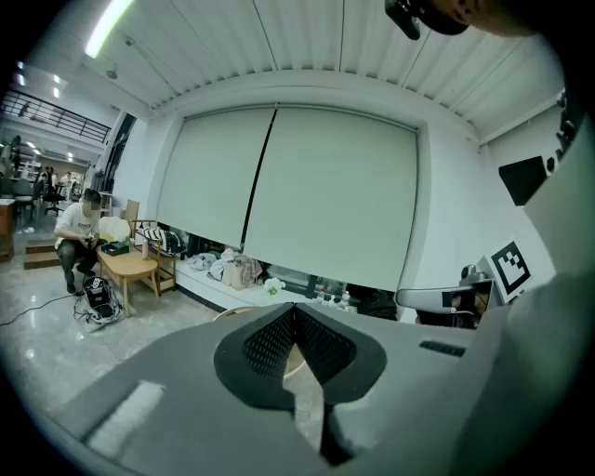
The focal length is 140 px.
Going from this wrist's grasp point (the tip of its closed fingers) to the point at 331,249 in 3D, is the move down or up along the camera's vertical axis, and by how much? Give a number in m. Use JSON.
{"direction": "down", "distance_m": 0.095}

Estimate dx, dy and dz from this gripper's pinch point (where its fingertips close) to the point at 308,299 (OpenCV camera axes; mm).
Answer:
(124, 658, 1347)

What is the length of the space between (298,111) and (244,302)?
2.351 metres

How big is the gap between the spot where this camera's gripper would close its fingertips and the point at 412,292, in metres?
0.157

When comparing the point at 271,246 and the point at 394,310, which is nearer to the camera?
the point at 394,310

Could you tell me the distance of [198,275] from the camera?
1.427 metres

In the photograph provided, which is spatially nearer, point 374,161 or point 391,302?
point 391,302

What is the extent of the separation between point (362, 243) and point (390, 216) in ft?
1.403

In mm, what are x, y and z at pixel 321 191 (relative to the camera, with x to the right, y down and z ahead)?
(260, -449, 1411)

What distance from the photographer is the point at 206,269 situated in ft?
5.019

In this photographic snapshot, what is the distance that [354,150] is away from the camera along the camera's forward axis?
1.346 meters

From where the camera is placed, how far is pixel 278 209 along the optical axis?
148.4cm

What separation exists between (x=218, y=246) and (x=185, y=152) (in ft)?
5.421

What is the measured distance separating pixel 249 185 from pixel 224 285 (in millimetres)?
1155

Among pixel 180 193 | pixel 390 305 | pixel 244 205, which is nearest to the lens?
pixel 390 305

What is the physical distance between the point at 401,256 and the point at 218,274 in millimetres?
1959

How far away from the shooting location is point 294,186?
1.454 meters

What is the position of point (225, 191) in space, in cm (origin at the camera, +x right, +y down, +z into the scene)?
(-86.7, -54.2, 158.0)

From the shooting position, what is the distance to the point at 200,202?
1647mm

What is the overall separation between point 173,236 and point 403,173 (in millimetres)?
2758

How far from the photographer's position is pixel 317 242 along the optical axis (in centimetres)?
142.3

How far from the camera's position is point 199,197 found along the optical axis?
1650 millimetres

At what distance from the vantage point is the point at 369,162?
1324 mm

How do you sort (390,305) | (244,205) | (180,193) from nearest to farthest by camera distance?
(390,305), (244,205), (180,193)

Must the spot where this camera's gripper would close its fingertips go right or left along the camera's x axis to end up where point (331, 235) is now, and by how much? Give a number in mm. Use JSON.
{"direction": "right", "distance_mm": 350}

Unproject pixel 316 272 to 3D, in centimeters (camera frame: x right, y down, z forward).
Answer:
(21.3, 39.5, 142.9)
